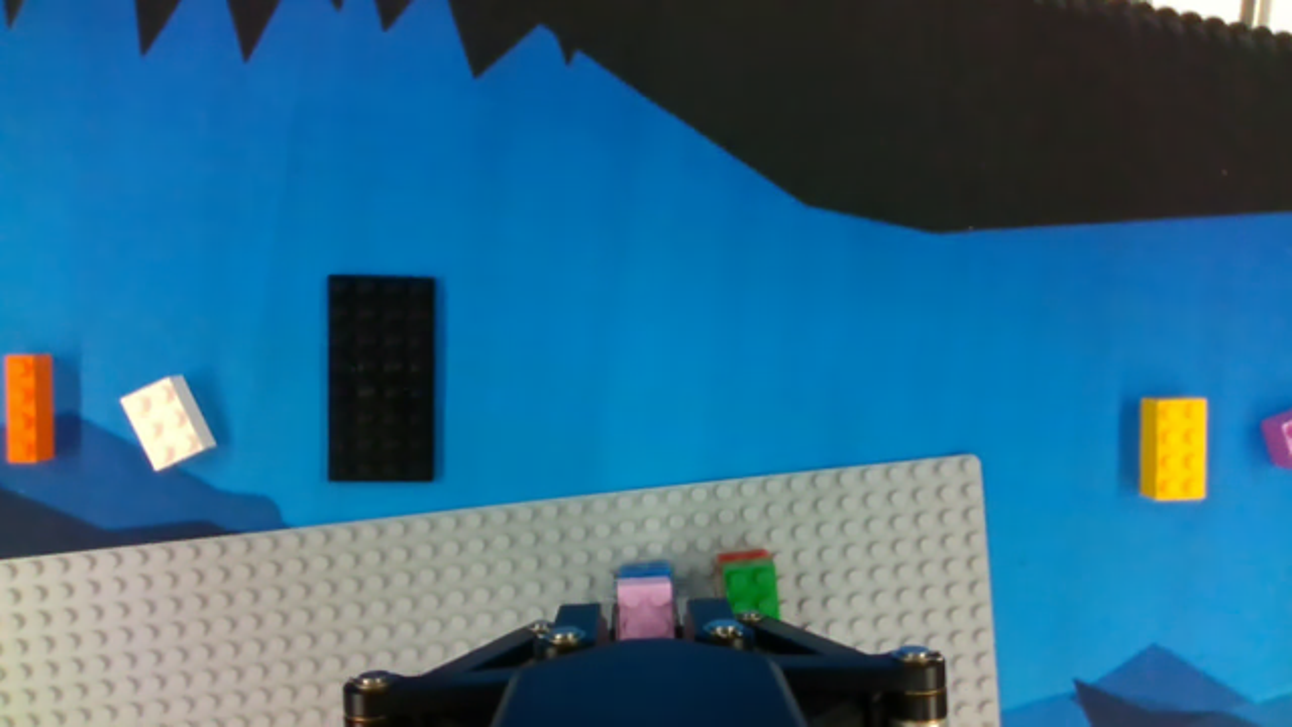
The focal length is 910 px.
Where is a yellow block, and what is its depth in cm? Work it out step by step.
Location: (1173, 445)
Opposite edges: (1173, 398), (1173, 499)
Span in the image = 499 - 398 = 101 px
Actual span ≈ 3.2 cm
Distance from the camera = focal length * actual span / span in the image = 910 * 3.2 / 101 = 28.8 cm
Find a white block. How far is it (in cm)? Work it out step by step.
Location: (166, 421)
Opposite edges: (148, 384), (186, 460)
Span in the image = sqrt((186 - 148)^2 + (460 - 384)^2) = 85 px
Actual span ≈ 2.6 cm
Distance from the camera = focal length * actual span / span in the image = 910 * 2.6 / 85 = 27.8 cm
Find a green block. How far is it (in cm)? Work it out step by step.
Location: (751, 592)
Opposite edges: (725, 588), (776, 588)
Span in the image = 776 - 725 = 51 px
Actual span ≈ 1.6 cm
Distance from the camera = focal length * actual span / span in the image = 910 * 1.6 / 51 = 28.5 cm
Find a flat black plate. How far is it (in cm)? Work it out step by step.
Location: (380, 378)
Opposite edges: (382, 275), (382, 481)
Span in the image = 481 - 275 = 206 px
Actual span ≈ 6.5 cm
Distance from the camera = focal length * actual span / span in the image = 910 * 6.5 / 206 = 28.7 cm
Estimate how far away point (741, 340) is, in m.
0.29
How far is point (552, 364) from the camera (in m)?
0.29
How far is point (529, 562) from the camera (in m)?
0.29
